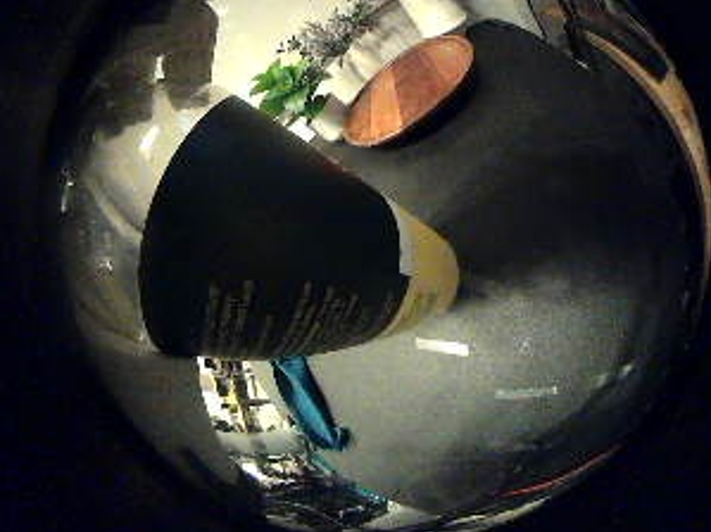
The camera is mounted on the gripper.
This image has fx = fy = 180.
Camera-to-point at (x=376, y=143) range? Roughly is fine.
19 centimetres.
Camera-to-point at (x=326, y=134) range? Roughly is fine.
32 centimetres.
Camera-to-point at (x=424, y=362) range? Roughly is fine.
16 centimetres.
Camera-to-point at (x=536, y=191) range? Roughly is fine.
9 centimetres.
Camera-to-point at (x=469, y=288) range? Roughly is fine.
13 centimetres.
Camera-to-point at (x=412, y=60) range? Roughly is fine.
16 centimetres.
